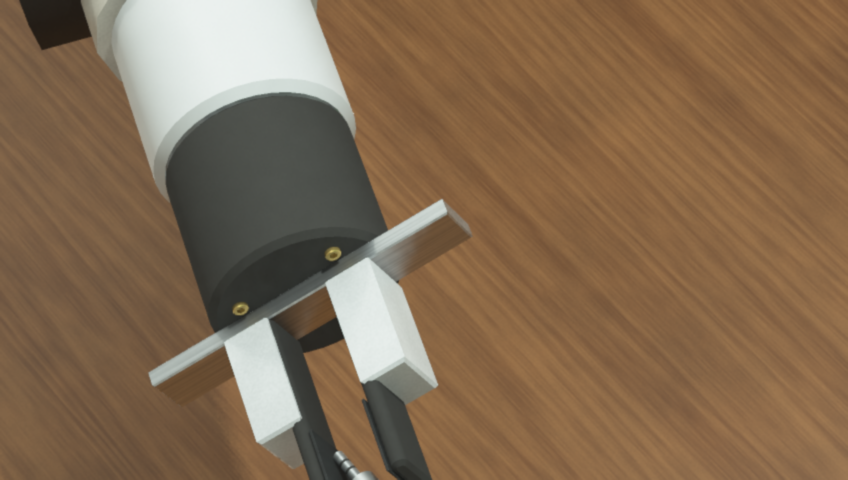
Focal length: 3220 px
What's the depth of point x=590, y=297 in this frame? 1.24m.
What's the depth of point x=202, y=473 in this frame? 1.23m.
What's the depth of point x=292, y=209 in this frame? 0.98m.
